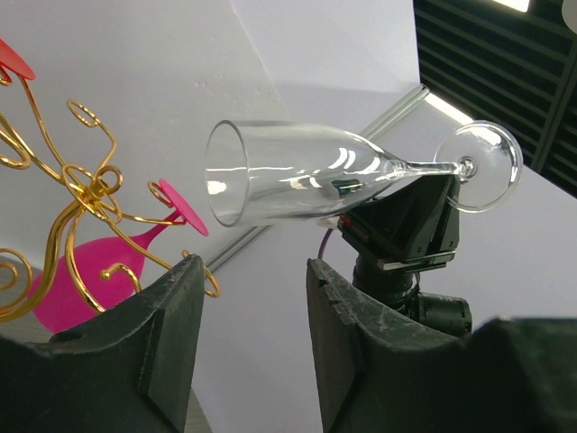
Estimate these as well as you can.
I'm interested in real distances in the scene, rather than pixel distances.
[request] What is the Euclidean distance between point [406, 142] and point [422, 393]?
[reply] 1004mm
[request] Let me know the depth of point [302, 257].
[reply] 975mm
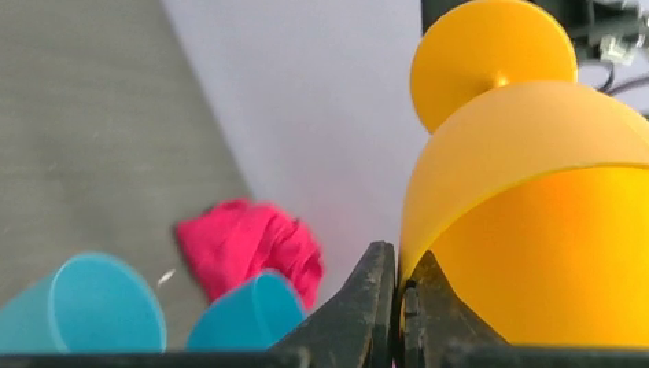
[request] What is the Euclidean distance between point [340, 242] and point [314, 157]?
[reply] 141mm
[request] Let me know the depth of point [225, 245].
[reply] 746mm
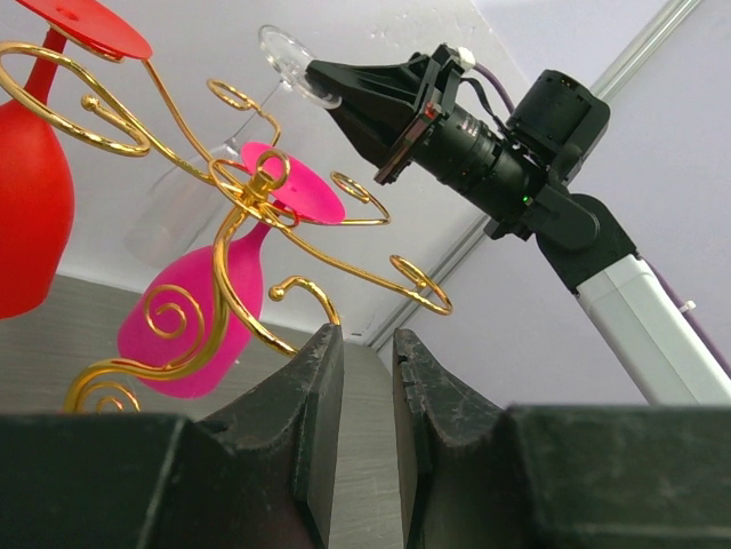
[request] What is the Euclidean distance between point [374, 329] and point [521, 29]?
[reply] 623mm
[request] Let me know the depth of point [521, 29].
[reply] 707mm
